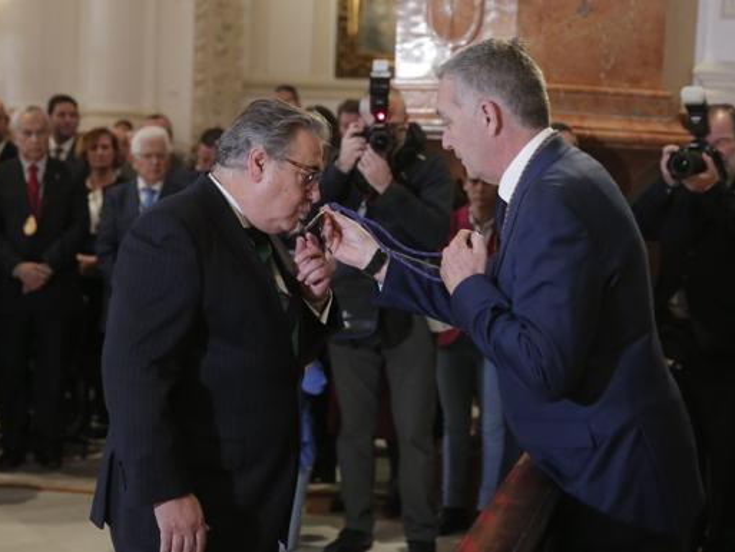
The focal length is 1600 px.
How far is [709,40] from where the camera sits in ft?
24.6

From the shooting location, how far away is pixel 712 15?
7514mm

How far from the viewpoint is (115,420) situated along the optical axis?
3.59 m

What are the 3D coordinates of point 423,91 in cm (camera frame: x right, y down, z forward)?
(26, -86, 748)

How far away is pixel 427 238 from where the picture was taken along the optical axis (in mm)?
6637

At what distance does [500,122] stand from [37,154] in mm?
5612

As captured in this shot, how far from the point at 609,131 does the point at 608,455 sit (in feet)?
12.4

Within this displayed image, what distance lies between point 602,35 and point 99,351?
3.71 meters

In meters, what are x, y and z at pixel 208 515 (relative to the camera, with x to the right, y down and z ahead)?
(-0.37, 0.55, 3.68)

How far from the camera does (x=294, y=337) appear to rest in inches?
154

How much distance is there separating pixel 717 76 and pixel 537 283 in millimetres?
4427

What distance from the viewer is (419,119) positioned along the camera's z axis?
7383 millimetres

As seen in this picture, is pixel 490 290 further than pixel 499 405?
No

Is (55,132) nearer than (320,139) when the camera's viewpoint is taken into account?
No

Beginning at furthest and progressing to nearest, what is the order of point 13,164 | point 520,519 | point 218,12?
point 218,12, point 13,164, point 520,519

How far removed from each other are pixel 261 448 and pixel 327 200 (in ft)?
9.92

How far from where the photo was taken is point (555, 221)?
3.37 meters

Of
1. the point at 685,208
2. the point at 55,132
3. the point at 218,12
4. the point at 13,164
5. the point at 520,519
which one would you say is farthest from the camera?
the point at 218,12

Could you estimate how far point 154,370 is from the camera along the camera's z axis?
353 cm

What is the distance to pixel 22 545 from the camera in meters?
6.98

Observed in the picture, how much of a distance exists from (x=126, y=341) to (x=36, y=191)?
5.25 m

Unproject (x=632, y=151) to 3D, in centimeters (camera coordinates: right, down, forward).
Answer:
(118, -56, 713)
